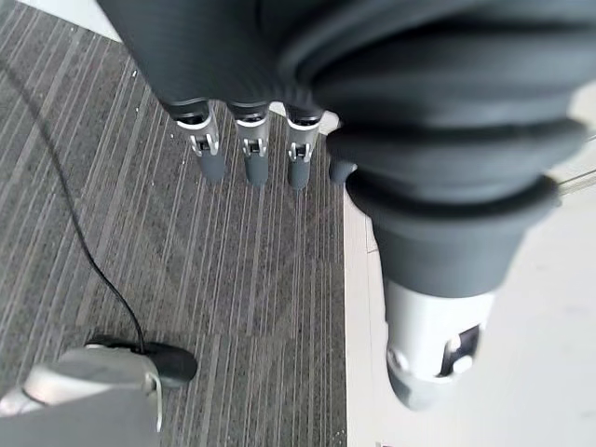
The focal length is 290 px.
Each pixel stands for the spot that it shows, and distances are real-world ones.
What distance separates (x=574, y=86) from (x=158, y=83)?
9.3 cm

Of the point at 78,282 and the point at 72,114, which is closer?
the point at 78,282

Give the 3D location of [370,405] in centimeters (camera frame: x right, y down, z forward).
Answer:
(14.3, 35.1, 60.9)

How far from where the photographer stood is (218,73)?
0.075 meters

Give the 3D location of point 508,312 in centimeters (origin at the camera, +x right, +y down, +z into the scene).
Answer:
(30.0, 10.5, 41.6)

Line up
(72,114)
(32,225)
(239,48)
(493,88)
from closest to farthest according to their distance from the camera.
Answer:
(493,88) < (239,48) < (32,225) < (72,114)

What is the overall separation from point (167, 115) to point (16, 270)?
426 mm

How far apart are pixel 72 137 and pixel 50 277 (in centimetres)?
27.9

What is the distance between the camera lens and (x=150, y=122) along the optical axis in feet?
2.123

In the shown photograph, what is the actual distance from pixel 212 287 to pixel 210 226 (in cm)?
13.6

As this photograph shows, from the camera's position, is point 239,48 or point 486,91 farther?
point 239,48

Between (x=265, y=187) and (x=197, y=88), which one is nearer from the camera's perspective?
(x=197, y=88)

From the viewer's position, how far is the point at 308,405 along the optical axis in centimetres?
62.2

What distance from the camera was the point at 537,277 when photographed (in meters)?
0.394

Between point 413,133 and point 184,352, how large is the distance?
1.916 ft

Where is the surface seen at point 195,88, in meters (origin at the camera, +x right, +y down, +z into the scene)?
(-0.031, -0.044, 0.082)

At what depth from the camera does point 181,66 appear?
7.4 centimetres

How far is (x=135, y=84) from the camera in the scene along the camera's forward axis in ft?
2.160

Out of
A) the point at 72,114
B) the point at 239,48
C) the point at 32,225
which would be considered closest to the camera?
the point at 239,48

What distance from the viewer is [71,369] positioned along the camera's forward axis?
283 millimetres

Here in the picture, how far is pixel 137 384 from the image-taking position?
1.024ft

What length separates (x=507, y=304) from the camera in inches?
16.57

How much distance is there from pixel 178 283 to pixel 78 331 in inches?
6.69
